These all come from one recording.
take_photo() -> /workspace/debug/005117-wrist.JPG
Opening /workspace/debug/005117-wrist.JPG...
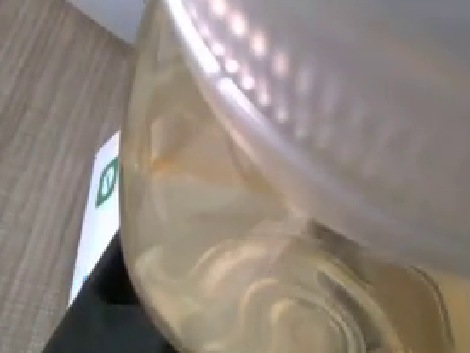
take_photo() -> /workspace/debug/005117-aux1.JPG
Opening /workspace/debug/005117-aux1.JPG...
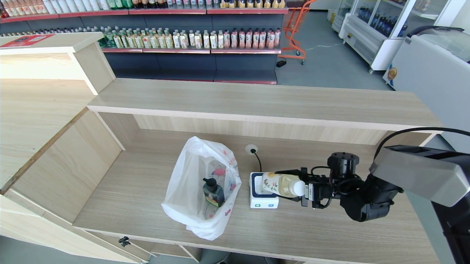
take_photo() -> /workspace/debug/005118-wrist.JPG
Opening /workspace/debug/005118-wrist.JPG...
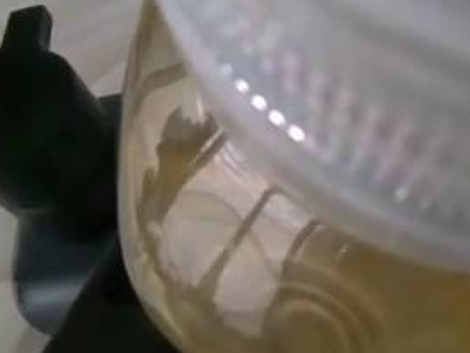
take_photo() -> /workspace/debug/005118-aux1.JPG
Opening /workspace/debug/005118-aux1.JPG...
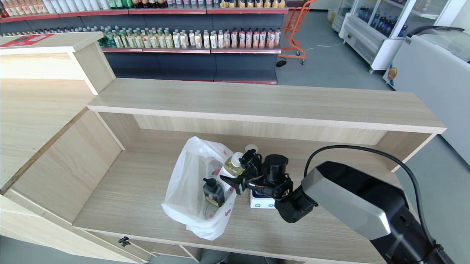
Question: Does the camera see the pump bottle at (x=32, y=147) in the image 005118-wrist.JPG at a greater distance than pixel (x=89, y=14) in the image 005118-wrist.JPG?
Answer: No.

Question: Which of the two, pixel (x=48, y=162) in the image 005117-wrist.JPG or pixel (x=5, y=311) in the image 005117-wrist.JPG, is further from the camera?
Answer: pixel (x=48, y=162) in the image 005117-wrist.JPG

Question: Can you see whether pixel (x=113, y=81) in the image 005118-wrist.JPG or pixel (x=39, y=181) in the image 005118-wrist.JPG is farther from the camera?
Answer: pixel (x=113, y=81) in the image 005118-wrist.JPG

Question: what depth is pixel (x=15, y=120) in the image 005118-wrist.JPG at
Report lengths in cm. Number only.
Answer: 11.7

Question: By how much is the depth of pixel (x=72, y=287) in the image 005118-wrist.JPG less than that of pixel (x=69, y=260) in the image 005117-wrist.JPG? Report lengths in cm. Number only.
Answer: 9.3

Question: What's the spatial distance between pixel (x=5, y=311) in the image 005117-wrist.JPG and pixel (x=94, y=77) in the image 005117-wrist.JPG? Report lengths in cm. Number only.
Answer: 11.5

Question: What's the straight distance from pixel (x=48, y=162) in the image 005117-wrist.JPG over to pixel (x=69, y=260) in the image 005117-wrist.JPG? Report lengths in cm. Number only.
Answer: 4.3

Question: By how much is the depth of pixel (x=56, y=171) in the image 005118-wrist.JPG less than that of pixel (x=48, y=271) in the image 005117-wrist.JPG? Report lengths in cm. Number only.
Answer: 10.4

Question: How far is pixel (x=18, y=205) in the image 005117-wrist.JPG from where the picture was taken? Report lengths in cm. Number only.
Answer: 22.8

